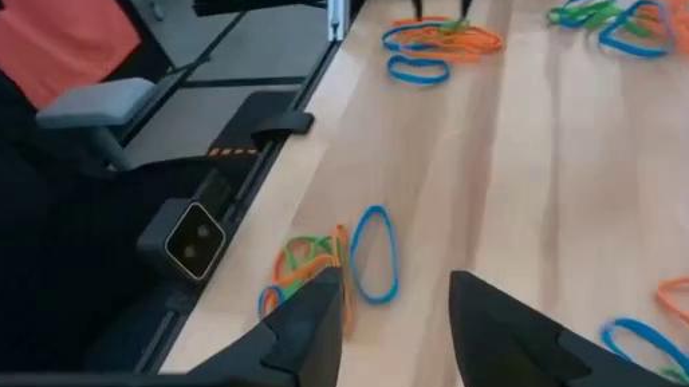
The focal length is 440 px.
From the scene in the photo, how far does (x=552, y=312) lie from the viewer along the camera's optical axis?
0.754ft

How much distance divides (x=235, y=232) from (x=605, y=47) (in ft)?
1.149

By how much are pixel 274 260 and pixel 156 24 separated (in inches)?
119.84

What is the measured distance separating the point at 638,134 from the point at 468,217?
136 millimetres

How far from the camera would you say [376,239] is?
0.298m

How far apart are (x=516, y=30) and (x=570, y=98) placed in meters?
0.121

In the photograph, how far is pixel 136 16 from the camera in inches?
87.49

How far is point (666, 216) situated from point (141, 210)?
0.653 meters

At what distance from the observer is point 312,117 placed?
410 millimetres

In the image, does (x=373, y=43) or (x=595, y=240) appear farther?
(x=373, y=43)

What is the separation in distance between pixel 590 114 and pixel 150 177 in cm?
63.1

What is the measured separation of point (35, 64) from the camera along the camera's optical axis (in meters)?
1.714

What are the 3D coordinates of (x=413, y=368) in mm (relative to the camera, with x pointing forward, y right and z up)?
(230, 38, -96)

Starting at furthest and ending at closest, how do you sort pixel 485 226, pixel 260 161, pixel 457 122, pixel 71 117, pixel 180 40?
pixel 180 40 → pixel 71 117 → pixel 260 161 → pixel 457 122 → pixel 485 226

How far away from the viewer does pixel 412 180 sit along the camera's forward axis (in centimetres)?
32.6

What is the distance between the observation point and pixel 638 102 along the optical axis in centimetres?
31.6

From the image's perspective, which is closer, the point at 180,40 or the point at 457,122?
the point at 457,122

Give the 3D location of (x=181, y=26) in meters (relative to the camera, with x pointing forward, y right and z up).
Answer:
(2.854, -1.044, 1.074)

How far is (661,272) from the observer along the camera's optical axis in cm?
22.7

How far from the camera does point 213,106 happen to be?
2.097 m

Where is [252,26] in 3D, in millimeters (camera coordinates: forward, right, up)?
(2637, -544, 997)

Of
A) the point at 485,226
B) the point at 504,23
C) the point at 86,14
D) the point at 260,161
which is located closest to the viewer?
the point at 485,226

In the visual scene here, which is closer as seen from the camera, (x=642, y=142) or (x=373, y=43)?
(x=642, y=142)
